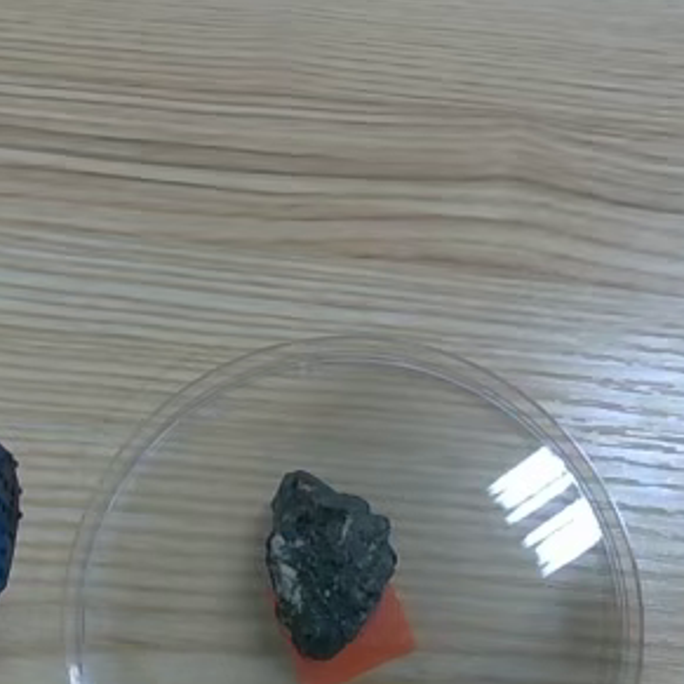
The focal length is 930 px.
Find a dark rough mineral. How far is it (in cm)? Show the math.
Pixel: (330, 560)
Edge pixels: (287, 632), (352, 496)
Span in pixels = sqrt((352 - 287)^2 + (632 - 496)^2) = 151 px
Actual span: about 2.5 cm
Distance from the camera = focal length * actual span / span in pixels = 930 * 2.5 / 151 = 15.4 cm
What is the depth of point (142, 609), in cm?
16.4
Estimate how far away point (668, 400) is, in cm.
16.9
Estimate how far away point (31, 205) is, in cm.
18.6
